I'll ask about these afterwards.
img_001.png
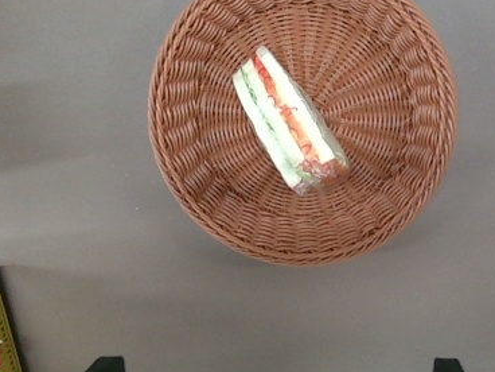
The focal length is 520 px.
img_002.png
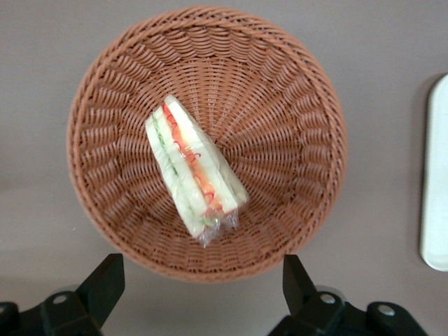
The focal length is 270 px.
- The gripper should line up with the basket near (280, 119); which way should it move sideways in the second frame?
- Right
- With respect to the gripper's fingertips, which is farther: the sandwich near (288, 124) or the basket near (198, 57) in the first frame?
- The basket
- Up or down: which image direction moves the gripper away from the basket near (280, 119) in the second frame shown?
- Down
